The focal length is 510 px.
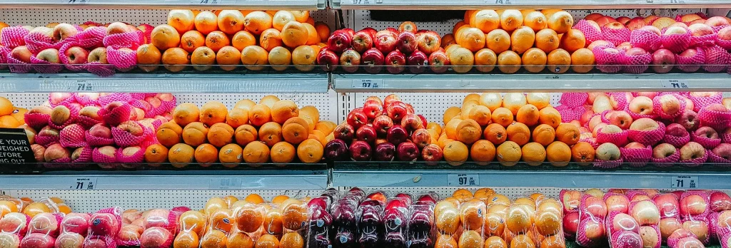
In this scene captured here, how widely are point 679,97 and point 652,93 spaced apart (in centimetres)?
11

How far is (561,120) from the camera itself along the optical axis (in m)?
2.25

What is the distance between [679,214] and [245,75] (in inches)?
76.9

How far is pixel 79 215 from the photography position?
6.95 feet

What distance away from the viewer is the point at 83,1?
184cm

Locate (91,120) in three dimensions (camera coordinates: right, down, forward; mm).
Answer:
(-1158, -14, 2176)

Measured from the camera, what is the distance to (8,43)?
2182 millimetres

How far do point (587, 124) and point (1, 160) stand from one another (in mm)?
2516

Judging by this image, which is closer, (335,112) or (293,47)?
(293,47)

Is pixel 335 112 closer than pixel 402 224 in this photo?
No

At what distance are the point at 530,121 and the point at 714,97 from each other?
0.89m

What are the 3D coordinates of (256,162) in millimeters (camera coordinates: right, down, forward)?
(-446, 160, 2109)

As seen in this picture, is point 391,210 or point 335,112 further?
point 335,112

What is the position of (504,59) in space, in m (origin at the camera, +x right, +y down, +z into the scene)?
(0.56, -0.26, 2.07)

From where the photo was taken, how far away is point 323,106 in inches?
104

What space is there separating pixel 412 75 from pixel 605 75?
75 cm

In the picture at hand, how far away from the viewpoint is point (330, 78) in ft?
6.65

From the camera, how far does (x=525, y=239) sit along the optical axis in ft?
6.65

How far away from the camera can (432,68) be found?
6.73 ft

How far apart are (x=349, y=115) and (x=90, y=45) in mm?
1109

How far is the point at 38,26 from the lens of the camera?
2.52m
